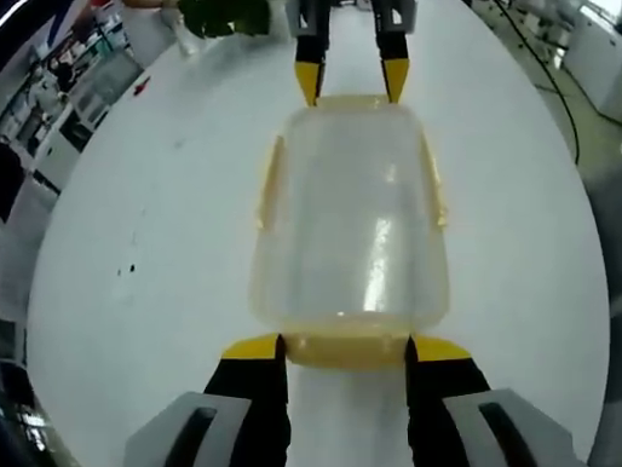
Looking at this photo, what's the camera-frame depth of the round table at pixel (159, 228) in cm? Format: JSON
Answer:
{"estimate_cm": 29.8}
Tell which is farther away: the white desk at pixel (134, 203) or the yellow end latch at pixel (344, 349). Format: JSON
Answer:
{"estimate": "white desk"}
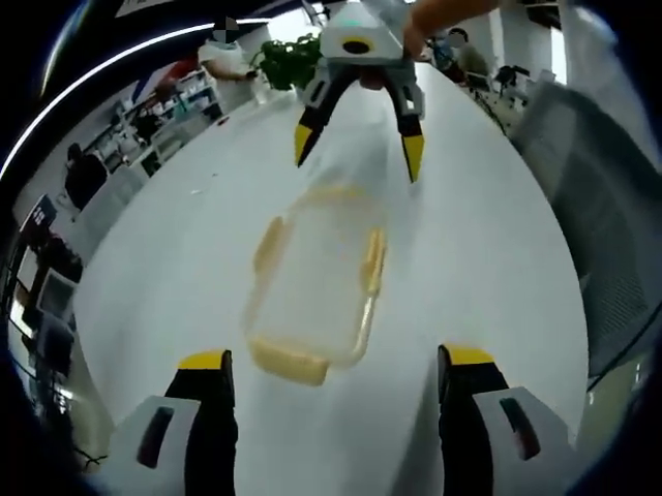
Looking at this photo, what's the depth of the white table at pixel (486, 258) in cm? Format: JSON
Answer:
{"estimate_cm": 16.8}
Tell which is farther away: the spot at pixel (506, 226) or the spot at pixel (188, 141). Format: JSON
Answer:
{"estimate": "spot at pixel (188, 141)"}
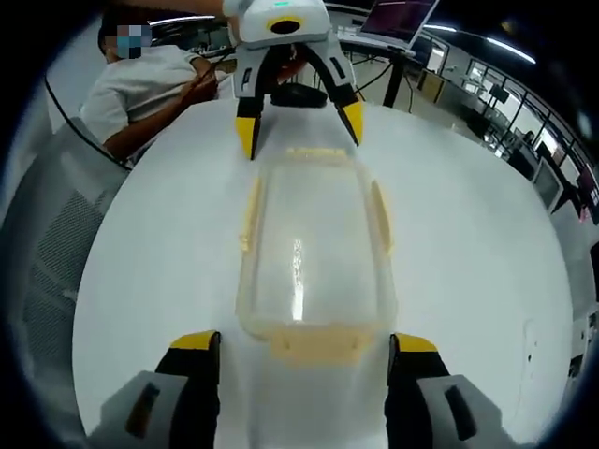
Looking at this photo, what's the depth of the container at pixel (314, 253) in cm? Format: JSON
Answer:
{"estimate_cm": 14.7}
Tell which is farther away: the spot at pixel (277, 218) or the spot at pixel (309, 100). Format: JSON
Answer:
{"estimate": "spot at pixel (309, 100)"}
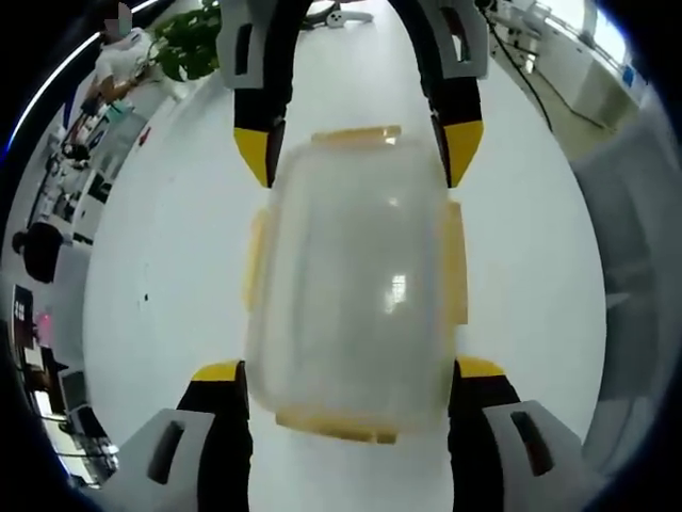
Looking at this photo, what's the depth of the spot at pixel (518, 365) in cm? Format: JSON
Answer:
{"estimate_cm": 12.8}
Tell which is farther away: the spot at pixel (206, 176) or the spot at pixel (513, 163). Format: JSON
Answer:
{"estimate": "spot at pixel (206, 176)"}
